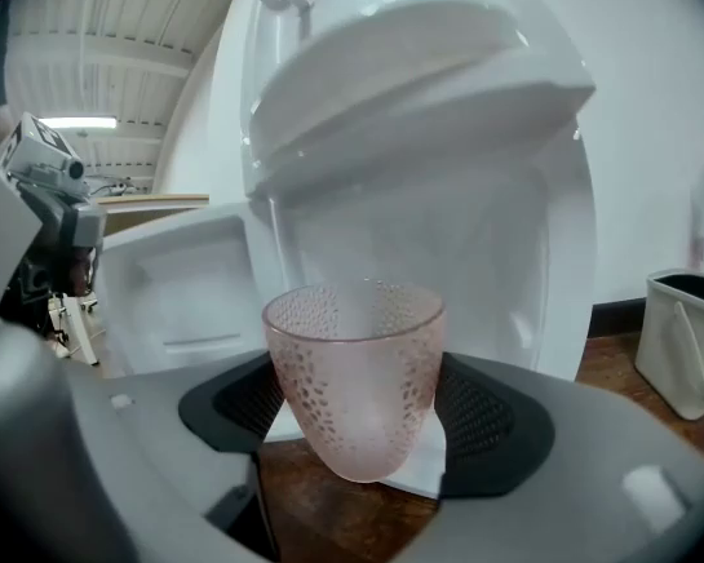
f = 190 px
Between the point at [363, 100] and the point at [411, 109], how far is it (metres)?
0.032 metres

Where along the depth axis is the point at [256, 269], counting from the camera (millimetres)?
218 millimetres

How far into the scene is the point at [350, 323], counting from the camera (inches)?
4.2 inches

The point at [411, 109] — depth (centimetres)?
8.3 centimetres

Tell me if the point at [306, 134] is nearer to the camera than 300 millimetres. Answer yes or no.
yes

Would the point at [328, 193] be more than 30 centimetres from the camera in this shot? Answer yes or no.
no

